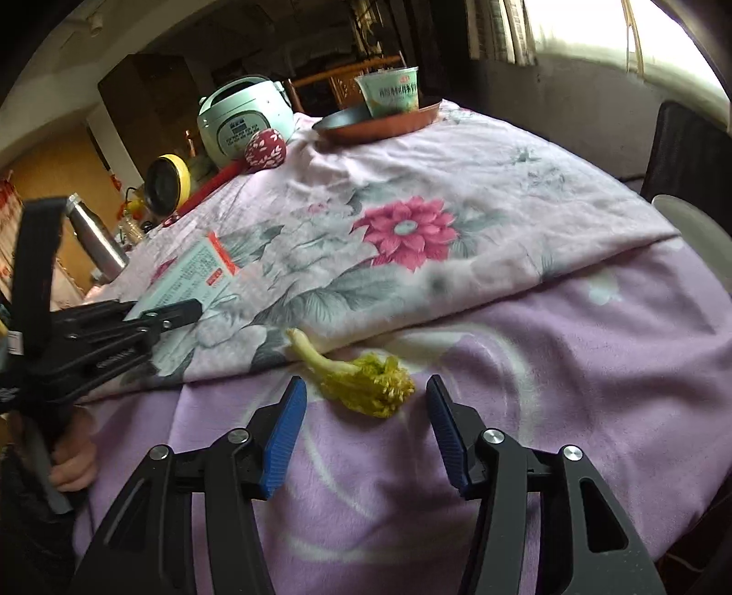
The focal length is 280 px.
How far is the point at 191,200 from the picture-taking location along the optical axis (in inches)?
18.03

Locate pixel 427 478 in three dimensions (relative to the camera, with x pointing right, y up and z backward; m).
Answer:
(0.023, -0.066, -0.096)

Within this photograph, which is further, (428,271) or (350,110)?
(350,110)

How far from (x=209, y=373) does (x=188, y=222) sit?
1.208ft

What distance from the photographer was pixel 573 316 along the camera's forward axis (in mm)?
124

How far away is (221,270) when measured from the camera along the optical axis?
0.21m

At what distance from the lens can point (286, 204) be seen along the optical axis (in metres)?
0.31

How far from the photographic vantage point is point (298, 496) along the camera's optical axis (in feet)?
0.33

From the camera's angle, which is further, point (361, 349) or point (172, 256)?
point (172, 256)

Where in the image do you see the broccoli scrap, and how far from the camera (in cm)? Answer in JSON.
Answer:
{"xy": [362, 380], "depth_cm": 12.3}

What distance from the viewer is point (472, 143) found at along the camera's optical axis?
11.82 inches

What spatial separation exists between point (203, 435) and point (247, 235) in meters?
0.21

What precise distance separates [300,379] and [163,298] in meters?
0.13

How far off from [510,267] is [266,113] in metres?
0.56

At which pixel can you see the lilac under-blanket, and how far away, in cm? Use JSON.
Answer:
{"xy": [568, 381], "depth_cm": 10.2}

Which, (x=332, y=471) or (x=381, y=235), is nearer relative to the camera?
(x=332, y=471)

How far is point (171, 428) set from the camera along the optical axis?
143mm

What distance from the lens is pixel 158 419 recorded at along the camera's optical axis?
150 mm

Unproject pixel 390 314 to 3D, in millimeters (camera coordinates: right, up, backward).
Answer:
(12, -2, -151)
